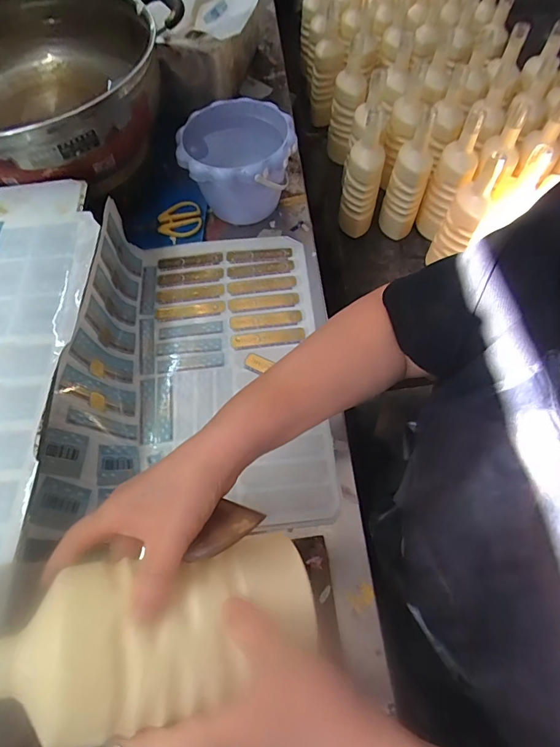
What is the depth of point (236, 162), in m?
0.536
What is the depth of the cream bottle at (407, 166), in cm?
84.2
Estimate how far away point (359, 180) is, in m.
0.806
